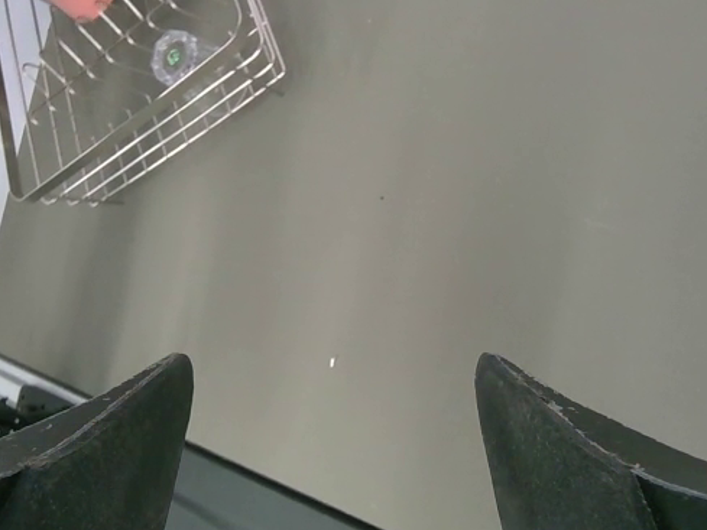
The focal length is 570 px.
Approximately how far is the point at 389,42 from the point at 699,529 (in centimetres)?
51.6

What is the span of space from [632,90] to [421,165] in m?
0.17

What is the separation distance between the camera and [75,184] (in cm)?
56.5

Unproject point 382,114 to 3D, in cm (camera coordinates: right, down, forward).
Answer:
(2.6, -13.4, 51.1)

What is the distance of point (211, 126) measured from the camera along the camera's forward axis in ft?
1.95

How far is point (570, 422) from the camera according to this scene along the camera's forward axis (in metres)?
0.10

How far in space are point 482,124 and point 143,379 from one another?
40.4 centimetres

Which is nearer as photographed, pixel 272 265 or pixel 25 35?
pixel 272 265

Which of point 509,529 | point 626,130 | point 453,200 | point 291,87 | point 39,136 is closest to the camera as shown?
point 509,529

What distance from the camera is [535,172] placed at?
0.44 metres

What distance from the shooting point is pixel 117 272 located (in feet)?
2.08

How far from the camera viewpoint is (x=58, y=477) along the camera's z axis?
7.6 centimetres

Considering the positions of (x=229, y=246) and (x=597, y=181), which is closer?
(x=597, y=181)

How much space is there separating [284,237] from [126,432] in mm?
443

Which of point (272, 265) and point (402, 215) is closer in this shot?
point (402, 215)

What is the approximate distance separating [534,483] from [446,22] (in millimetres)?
469

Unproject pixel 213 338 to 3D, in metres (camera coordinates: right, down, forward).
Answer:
(-0.139, 0.073, 0.559)

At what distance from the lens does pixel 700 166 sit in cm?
39.2

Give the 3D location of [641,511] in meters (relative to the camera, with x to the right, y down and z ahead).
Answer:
(0.035, 0.030, 0.067)

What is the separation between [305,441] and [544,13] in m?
0.41

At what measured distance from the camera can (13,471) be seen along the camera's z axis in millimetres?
72

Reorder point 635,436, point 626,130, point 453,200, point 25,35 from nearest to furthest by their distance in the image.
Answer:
point 635,436
point 626,130
point 453,200
point 25,35

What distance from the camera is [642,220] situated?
1.321 feet
